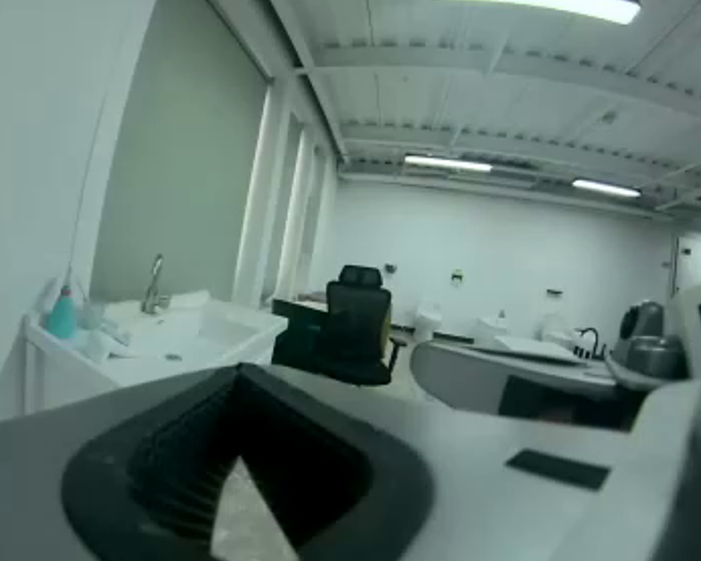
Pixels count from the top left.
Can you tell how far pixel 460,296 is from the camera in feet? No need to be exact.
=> 17
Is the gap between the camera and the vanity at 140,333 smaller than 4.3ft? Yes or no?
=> yes
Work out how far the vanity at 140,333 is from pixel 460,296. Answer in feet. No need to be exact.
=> 16
